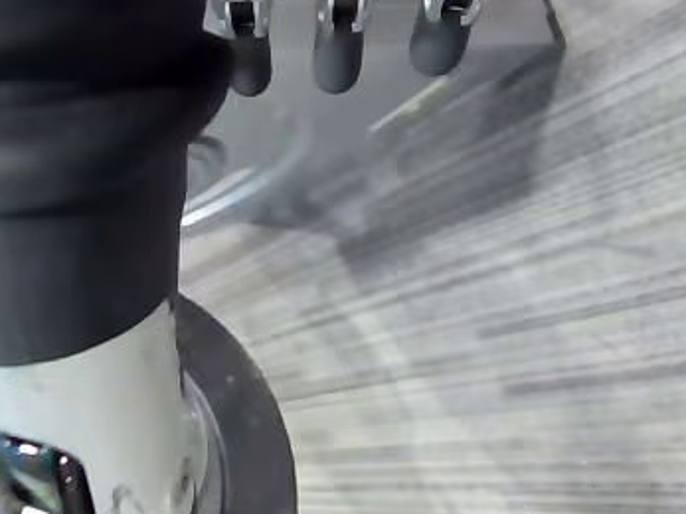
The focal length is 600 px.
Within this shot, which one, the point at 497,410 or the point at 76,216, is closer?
the point at 76,216

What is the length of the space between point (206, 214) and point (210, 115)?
77.7 cm

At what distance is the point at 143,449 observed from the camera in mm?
67

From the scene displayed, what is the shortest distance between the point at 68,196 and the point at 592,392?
73.9cm

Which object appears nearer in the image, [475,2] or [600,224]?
[475,2]

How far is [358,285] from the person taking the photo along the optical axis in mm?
863

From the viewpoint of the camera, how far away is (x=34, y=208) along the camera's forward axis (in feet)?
0.160

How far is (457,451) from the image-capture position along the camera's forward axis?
2.792 feet

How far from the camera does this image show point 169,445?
6.9 centimetres

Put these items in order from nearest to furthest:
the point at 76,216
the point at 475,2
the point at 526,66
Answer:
the point at 76,216
the point at 475,2
the point at 526,66

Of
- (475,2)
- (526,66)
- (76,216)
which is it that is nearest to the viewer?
(76,216)

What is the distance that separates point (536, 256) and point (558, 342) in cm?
10.1

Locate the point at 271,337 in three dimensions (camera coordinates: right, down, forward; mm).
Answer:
(-120, 131, 1000)

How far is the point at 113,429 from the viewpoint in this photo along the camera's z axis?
6.4 cm

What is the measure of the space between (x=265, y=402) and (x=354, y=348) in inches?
15.18

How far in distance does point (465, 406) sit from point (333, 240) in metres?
0.276

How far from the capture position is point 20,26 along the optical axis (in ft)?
0.135

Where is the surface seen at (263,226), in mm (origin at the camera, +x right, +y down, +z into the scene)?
(-125, -50, 936)

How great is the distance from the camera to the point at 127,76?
4.9 centimetres

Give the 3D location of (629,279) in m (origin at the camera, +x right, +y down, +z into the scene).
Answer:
(0.281, 0.019, 0.648)

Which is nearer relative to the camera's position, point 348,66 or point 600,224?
point 348,66

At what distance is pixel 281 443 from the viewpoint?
0.526 metres
